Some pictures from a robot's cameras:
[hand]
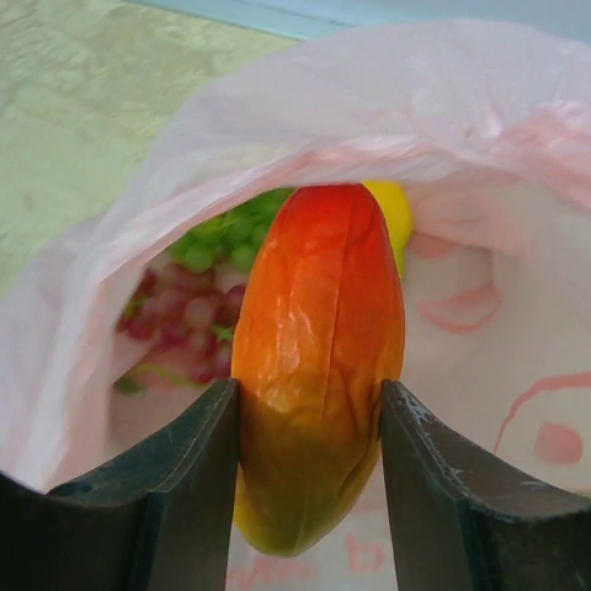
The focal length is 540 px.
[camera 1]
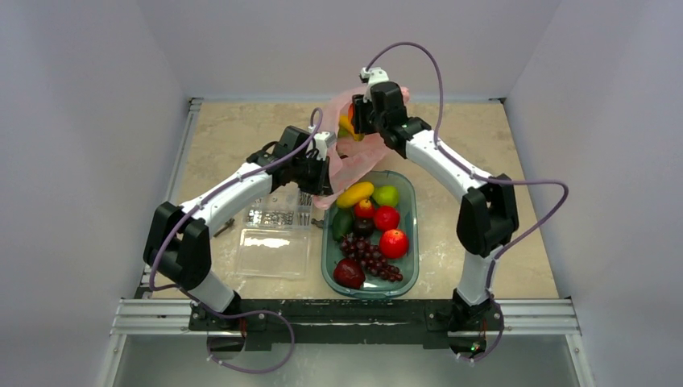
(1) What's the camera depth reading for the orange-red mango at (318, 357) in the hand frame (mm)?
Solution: 131
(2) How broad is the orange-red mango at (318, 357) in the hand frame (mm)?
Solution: 46
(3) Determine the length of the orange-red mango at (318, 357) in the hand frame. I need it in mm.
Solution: 96
